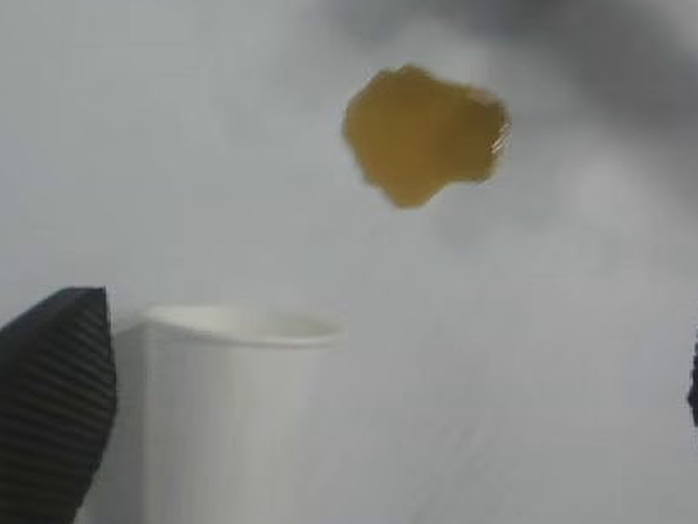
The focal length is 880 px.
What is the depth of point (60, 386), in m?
0.11
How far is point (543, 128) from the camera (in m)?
0.43
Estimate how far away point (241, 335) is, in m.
0.34
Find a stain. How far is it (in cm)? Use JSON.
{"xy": [424, 132], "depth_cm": 41.2}
